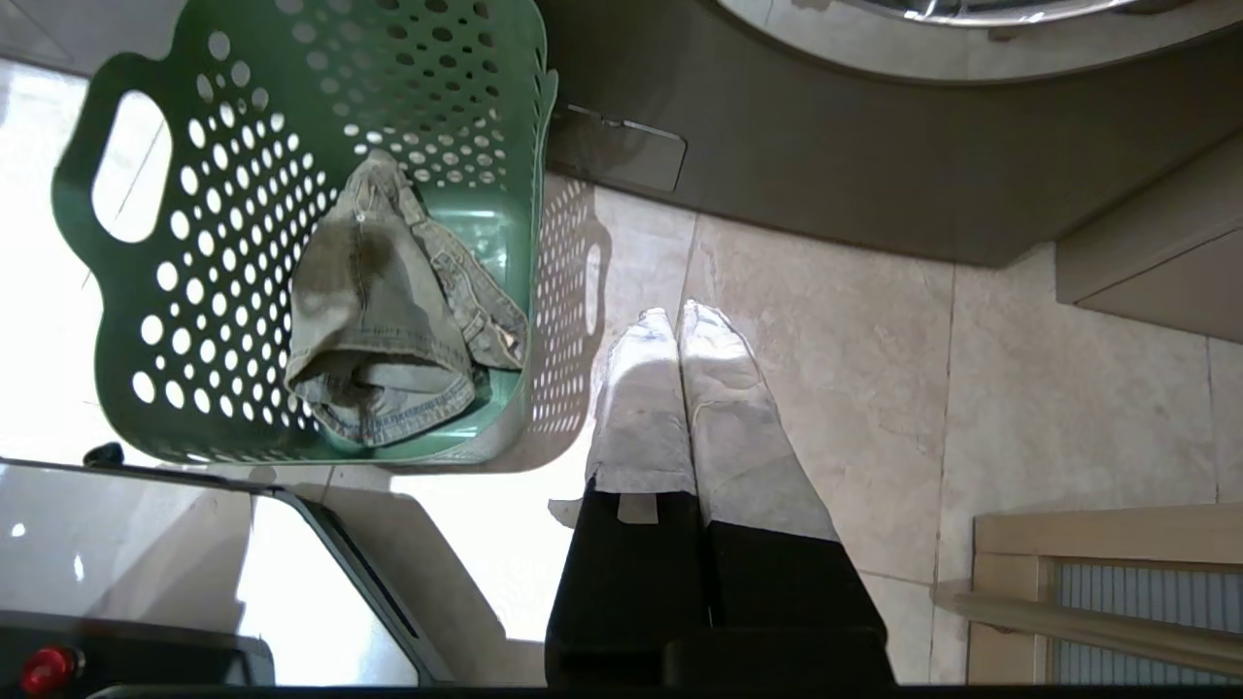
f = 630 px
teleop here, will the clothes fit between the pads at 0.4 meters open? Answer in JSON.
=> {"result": true}
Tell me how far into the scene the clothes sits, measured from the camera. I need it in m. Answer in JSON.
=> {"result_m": 0.569}
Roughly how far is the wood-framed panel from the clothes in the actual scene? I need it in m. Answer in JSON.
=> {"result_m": 0.654}
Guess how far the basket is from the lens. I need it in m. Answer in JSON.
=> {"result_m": 0.494}
